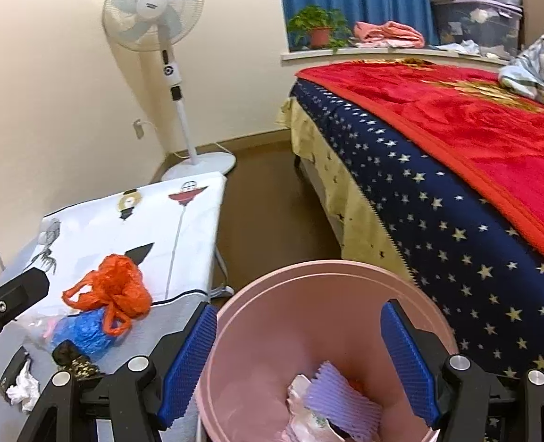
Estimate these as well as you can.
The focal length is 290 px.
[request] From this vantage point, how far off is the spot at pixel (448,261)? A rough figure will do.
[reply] 21cm
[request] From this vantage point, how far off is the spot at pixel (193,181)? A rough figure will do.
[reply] 55cm
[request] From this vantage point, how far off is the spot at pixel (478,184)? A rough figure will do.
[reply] 19cm
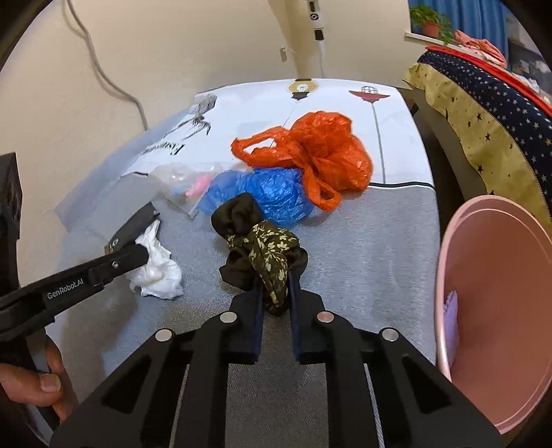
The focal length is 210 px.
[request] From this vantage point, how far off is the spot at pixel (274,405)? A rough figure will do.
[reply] 9cm
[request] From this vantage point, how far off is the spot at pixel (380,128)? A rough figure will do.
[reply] 23cm
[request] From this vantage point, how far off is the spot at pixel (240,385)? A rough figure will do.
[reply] 10cm
